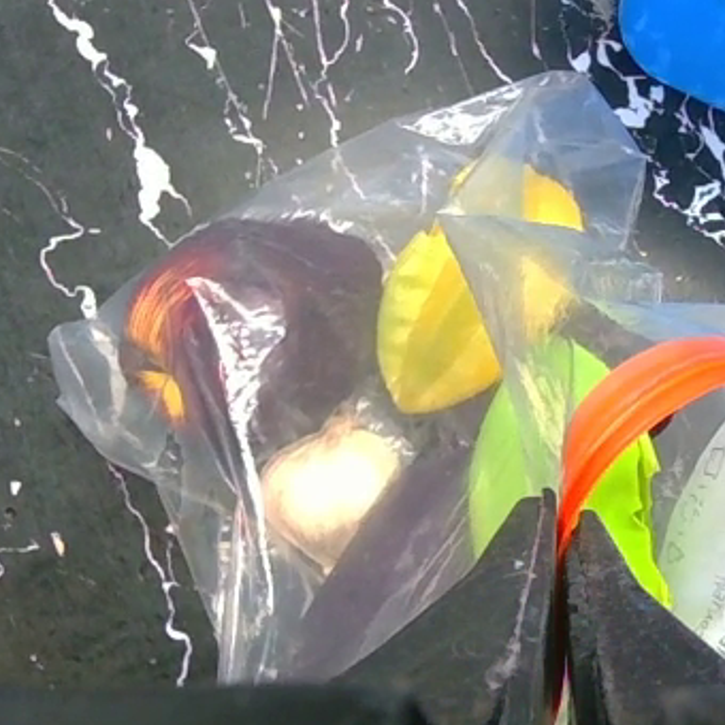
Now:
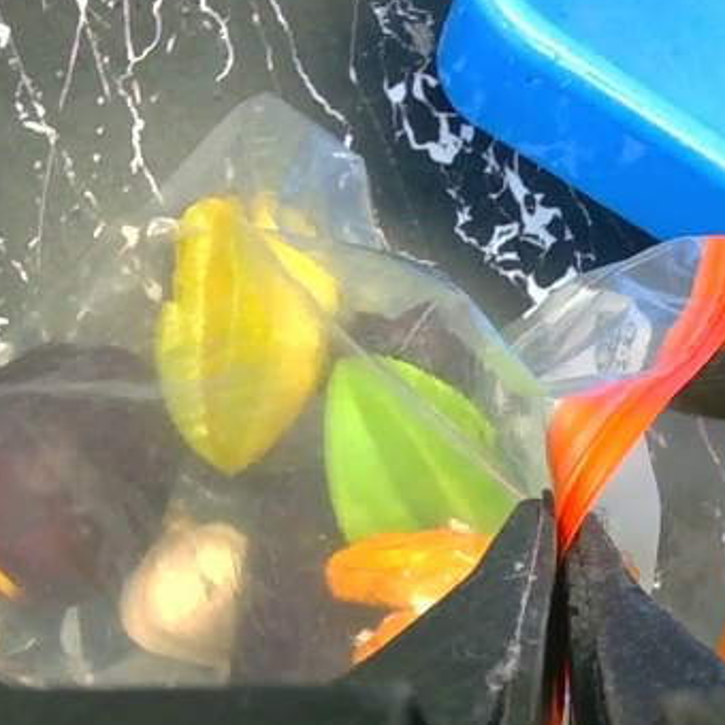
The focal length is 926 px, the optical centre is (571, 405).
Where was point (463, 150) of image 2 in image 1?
[655, 112]
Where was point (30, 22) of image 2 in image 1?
[232, 41]
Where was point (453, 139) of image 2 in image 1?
[643, 102]
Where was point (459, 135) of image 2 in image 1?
[649, 97]
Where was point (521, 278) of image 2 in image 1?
out of view
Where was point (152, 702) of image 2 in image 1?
on the gripper
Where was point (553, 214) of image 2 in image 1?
out of view
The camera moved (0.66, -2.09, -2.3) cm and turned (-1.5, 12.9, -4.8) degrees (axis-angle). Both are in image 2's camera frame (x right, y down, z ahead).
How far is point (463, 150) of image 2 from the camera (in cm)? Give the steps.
Match in image 1: (655, 112)
Lens distortion: small
With the camera's turn undone = (655, 112) rotated by (1.5, -12.9, 4.8) degrees = (471, 84)
Parallax in y = 84 - 150 = -66 px
Pixels from centre = 84 - 405 = -321 px
Depth = (focal length * move down - pixels from centre * move ahead) / parallax = (926 * (-2.09) - (-321) * (-2.3)) / (-66) = (-1935.34 - 738.3) / (-66) = -2673.64 / (-66) = 40.5 cm
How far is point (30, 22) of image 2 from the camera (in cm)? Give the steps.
Match in image 1: (232, 41)
Lens distortion: too large to triangulate
Depth: about 33.0 cm
